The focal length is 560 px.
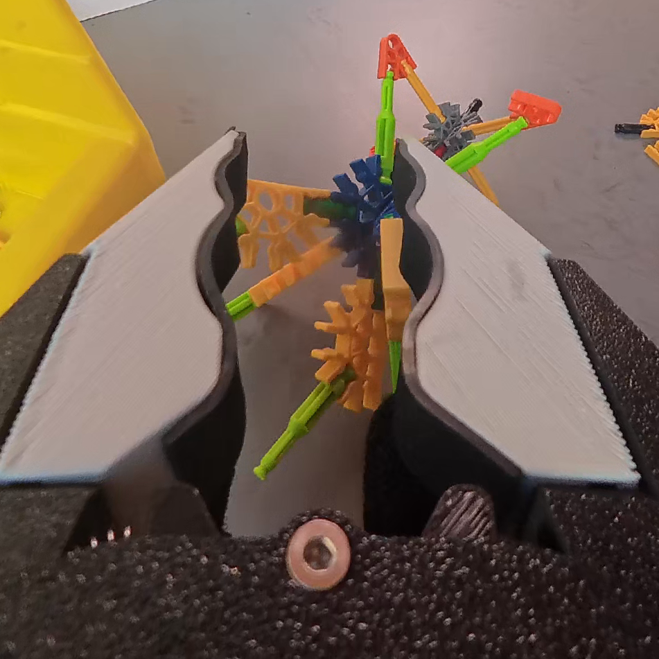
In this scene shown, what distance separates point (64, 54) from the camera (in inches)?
5.64

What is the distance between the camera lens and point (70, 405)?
0.242ft

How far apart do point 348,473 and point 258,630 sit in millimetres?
120

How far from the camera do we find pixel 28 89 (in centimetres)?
16.3

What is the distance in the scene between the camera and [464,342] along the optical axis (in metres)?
0.082

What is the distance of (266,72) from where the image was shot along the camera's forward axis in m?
0.246

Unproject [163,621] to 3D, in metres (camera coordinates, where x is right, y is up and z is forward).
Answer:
(-0.014, -0.024, 0.055)

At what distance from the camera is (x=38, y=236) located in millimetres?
152

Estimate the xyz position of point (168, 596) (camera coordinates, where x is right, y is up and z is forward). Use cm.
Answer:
(-1.4, -2.2, 5.6)

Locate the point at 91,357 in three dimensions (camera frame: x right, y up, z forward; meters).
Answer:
(-0.033, -0.003, 0.079)

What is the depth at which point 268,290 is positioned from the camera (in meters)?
0.164

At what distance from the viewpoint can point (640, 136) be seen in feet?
0.698

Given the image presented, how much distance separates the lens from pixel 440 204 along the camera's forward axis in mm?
106
